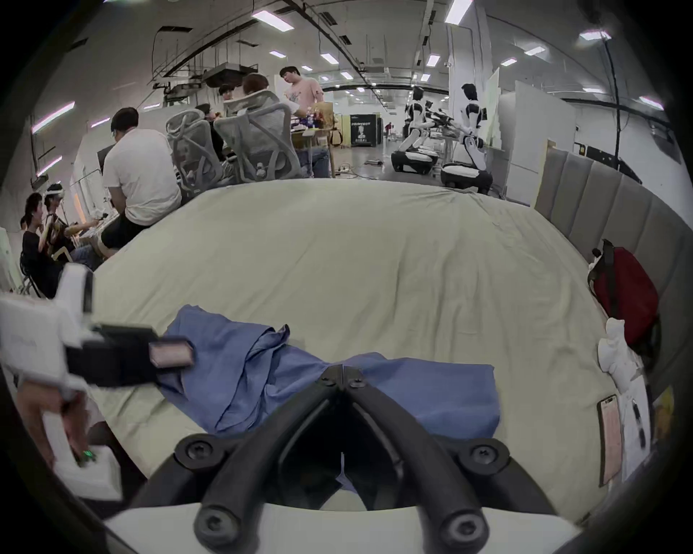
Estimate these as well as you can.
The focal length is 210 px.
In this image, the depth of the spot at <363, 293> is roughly 33.4 cm.
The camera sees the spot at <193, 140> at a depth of 97.8 cm.
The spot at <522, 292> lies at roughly 30.9 cm from the camera.
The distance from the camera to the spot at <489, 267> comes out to 37.3 cm.
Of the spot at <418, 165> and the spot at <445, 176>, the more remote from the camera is the spot at <418, 165>.
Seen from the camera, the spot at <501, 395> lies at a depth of 18.1 cm.
